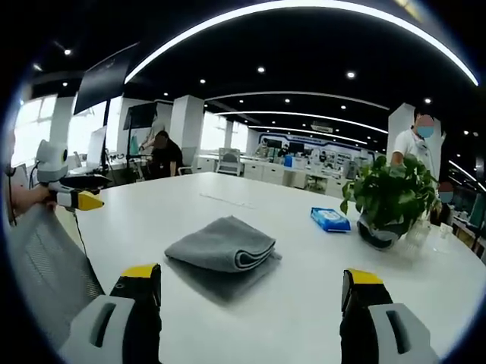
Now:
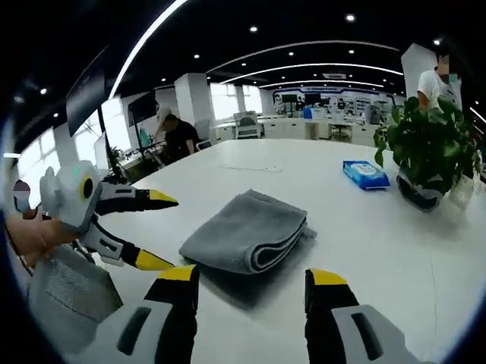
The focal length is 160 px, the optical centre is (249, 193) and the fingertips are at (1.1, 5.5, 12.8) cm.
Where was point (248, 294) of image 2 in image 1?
[224, 293]
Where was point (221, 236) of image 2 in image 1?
[205, 245]
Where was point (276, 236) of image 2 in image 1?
[252, 250]
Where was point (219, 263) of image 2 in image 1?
[205, 263]
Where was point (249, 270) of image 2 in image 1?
[233, 268]
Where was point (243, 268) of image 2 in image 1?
[227, 266]
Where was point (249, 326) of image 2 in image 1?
[225, 318]
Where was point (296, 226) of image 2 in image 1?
[267, 246]
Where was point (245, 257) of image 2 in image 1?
[230, 256]
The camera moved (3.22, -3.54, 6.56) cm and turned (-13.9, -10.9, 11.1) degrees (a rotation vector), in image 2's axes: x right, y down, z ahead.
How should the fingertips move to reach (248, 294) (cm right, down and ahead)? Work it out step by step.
Same point in image 1: (224, 293)
Lens distortion: large, but it mostly cancels out here
With the camera's turn undone = (224, 293) rotated by (13.9, 10.9, -11.1) degrees = (270, 245)
Shift in y = 245 − 294 = -49 px
Pixels from centre = 245 − 193 = 52 px
Depth = (focal length × move down − pixels from centre × move ahead) / shift = (160 × (-3.54) − 52 × 6.56) / (-49) = (-566.4 − 341.12) / (-49) = -907.52 / (-49) = 18.5 cm
Right of the camera ≈ -0.1 cm
Down from the camera ≈ 13.6 cm
From the fingertips = (right, down, depth) − fingertips = (-0.1, 13.6, 18.5) − (1.1, 5.5, 12.8) = (-1.2, 8.1, 5.7) cm
If I closed now, would that point be between the fingertips? no
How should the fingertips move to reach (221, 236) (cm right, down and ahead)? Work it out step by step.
Same point in image 1: (205, 245)
Lens distortion: too large to triangulate
Depth ≈ 26.3 cm
Right of the camera ≈ -4.8 cm
Down from the camera ≈ 7.3 cm
From the fingertips = (right, down, depth) − fingertips = (-4.8, 7.3, 26.3) − (1.1, 5.5, 12.8) = (-5.9, 1.8, 13.5) cm
If I closed now, would that point be between the fingertips? no
